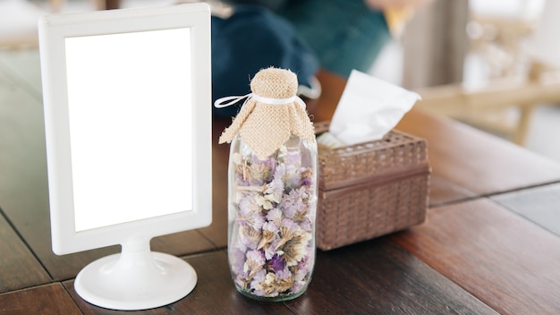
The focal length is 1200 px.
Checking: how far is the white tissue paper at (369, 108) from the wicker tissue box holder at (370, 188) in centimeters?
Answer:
8.0
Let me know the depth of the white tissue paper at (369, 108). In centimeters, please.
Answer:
120.1
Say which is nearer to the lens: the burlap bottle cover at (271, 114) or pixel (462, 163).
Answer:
burlap bottle cover at (271, 114)
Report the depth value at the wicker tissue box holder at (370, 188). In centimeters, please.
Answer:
120.3
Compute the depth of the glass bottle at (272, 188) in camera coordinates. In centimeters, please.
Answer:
106.2
